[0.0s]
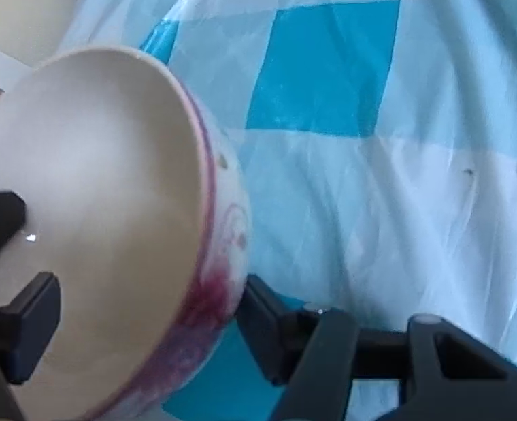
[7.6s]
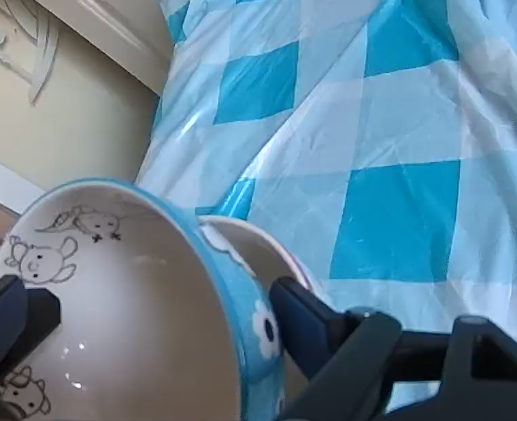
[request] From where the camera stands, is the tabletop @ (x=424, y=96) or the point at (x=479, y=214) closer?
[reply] point at (x=479, y=214)
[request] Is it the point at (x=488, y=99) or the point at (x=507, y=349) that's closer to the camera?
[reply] point at (x=507, y=349)
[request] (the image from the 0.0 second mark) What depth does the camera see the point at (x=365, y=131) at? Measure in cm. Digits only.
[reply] 15.3
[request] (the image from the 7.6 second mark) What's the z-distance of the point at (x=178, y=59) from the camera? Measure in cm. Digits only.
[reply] 33.5
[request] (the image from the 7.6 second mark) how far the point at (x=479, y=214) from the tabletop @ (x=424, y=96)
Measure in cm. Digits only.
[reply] 6.5
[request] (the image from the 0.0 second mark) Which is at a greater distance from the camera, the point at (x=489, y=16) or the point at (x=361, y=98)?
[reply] point at (x=361, y=98)
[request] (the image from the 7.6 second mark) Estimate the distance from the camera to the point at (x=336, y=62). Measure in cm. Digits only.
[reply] 26.0
